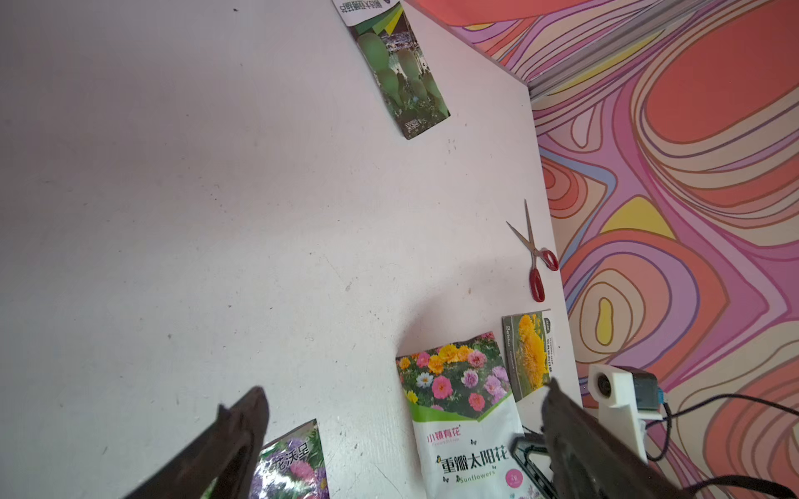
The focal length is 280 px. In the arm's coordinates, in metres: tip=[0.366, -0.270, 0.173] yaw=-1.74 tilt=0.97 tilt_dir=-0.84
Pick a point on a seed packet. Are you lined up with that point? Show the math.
Seed packet: pixel (453, 378)
Going straight down, the gripper lands at: (262, 357)
Offset right in the picture ≈ 0.168 m
Offset up in the picture ≈ -0.028 m
Picture right, in the arm's axes = (cos(yaw), sin(yaw)) = (cos(-1.74), sin(-1.74)) = (-0.168, -0.986)
Picture up, in the arm's axes = (-sin(yaw), cos(yaw)) = (0.986, -0.168)
Move = offset right * picture right + offset up * picture up = 0.168 * (-0.168, -0.986) + (-0.028) * (0.986, -0.168) = (-0.056, -0.161) m
Goal = tip + move = (0.366, -0.270) + (-0.056, -0.161) = (0.310, -0.431) m
Distance to move = sqrt((-0.056)^2 + (-0.161)^2) = 0.170 m
Lined up (within 0.02 m)? 0.170 >= 0.02, so no
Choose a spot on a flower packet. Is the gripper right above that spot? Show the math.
Flower packet: pixel (289, 475)
Going straight down, the gripper lands at: (262, 357)
Offset right in the picture ≈ 0.028 m
Offset up in the picture ≈ -0.079 m
Picture right, in the arm's axes = (cos(yaw), sin(yaw)) = (cos(-1.74), sin(-1.74)) = (-0.168, -0.986)
Picture up, in the arm's axes = (-sin(yaw), cos(yaw)) = (0.986, -0.168)
Move = offset right * picture right + offset up * picture up = 0.028 * (-0.168, -0.986) + (-0.079) * (0.986, -0.168) = (-0.083, -0.014) m
Goal = tip + move = (0.366, -0.270) + (-0.083, -0.014) = (0.283, -0.284) m
Distance to move = sqrt((-0.083)^2 + (-0.014)^2) = 0.084 m
Lined up (within 0.02 m)? 0.084 >= 0.02, so no
